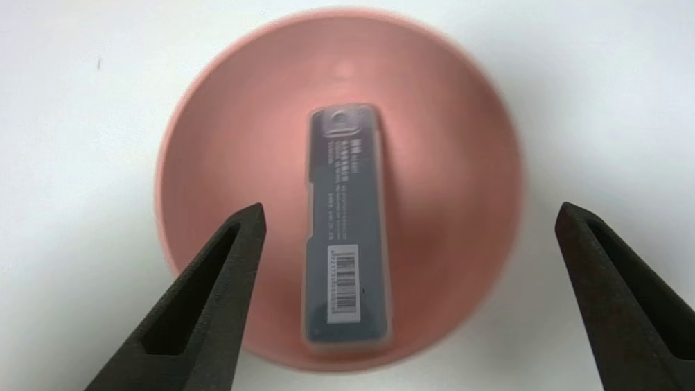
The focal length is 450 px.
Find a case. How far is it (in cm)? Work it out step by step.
Position in the image: (345, 224)
Endpoints: (308, 227), (385, 227)
Apparent span = 385 - 308 = 77 px
True span ≈ 3.4 cm
Distance from the camera = focal length × true span / apparent span = 450 × 3.4 / 77 = 19.9 cm
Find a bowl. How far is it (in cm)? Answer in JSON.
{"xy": [443, 193], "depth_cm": 23.8}
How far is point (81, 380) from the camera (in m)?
0.249
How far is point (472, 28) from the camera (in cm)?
27.8
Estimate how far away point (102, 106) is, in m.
0.275
